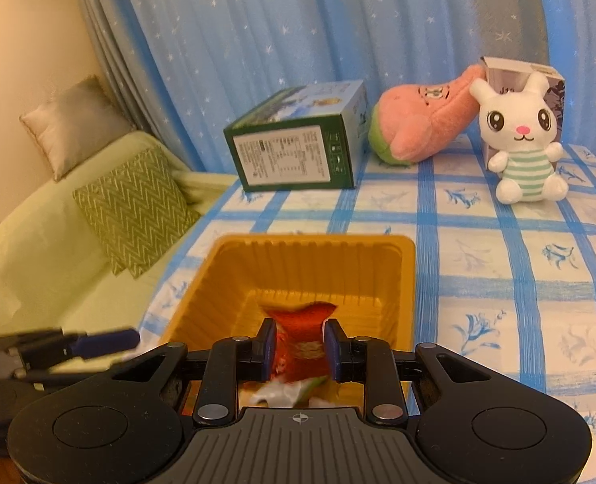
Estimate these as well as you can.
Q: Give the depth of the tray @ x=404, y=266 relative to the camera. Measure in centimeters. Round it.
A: 25
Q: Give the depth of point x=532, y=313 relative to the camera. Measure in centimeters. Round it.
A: 23
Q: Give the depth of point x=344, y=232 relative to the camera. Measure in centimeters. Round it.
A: 39
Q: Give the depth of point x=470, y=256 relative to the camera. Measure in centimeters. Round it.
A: 31
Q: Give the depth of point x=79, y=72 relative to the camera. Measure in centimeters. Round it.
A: 99
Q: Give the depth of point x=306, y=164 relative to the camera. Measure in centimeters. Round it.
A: 46
